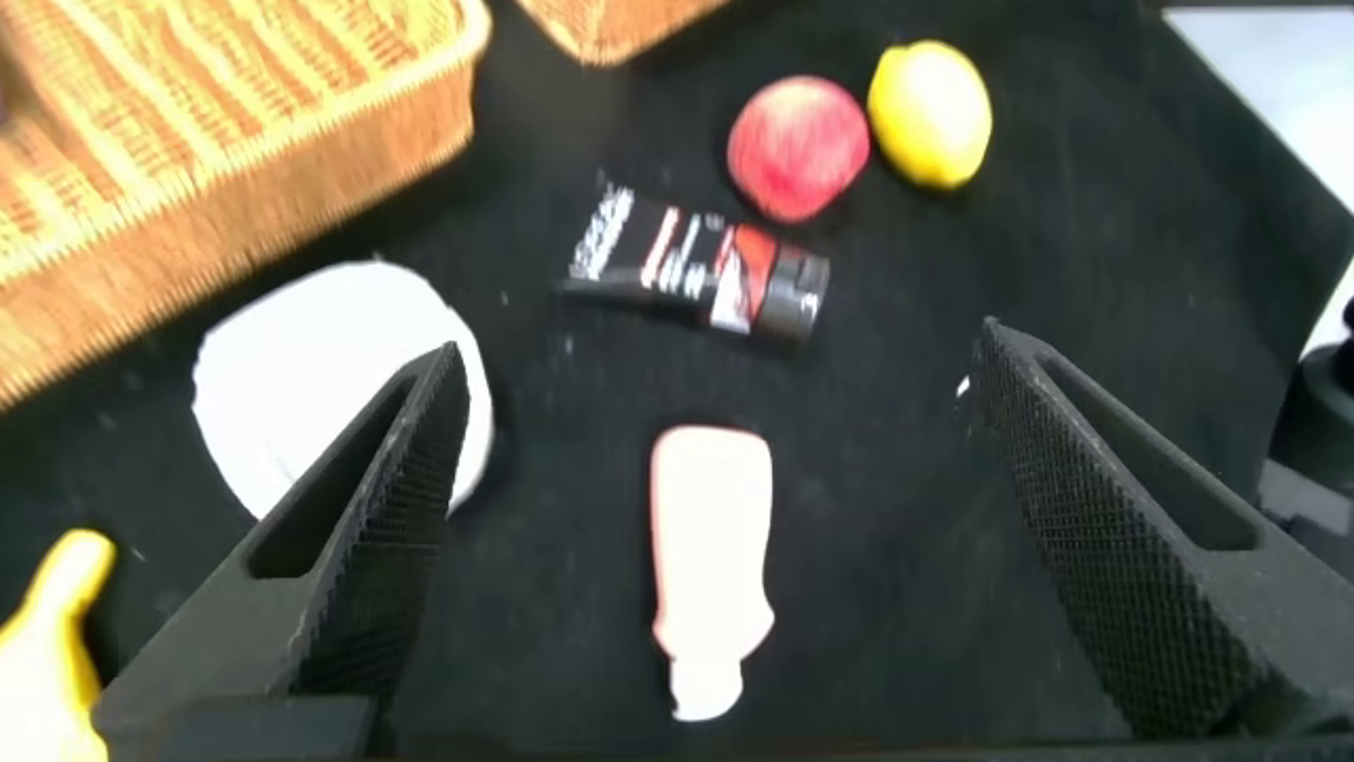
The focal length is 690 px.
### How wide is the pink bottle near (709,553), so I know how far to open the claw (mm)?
47 mm

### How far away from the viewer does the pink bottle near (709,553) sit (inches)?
11.0 in

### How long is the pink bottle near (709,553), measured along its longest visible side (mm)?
115 mm

